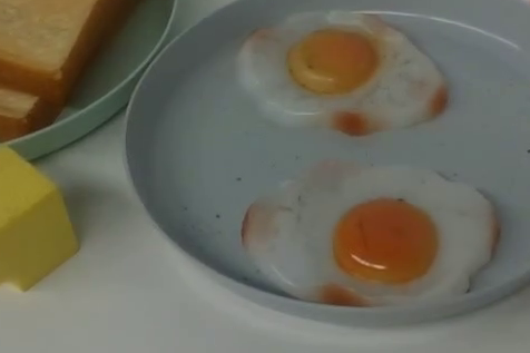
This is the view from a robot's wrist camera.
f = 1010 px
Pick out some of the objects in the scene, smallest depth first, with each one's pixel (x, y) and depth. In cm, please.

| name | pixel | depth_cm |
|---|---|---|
| fried egg | [335, 233] | 35.9 |
| fried egg | [355, 74] | 41.6 |

